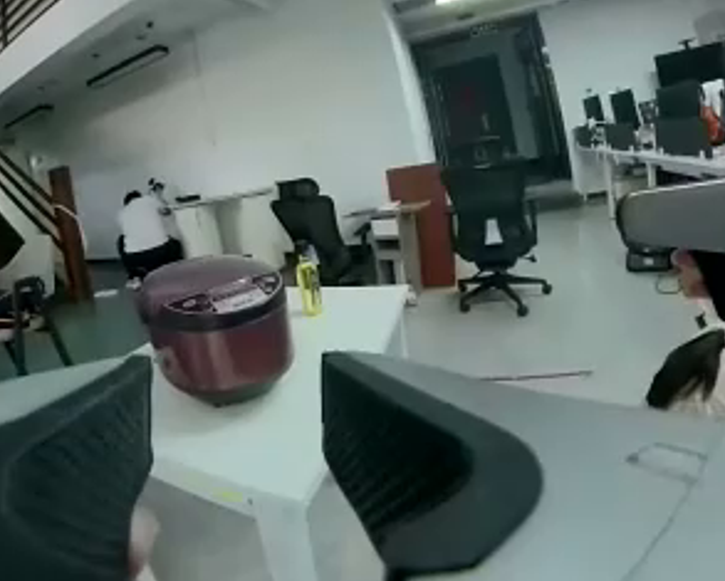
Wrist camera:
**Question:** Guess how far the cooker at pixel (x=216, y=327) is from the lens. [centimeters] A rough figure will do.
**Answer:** 56

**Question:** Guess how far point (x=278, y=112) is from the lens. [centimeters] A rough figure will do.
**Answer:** 305

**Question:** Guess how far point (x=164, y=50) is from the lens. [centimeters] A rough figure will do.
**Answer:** 251

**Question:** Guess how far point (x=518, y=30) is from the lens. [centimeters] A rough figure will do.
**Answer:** 461

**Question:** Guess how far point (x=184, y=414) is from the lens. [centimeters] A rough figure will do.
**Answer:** 63

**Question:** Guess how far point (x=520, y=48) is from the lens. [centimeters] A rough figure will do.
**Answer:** 471

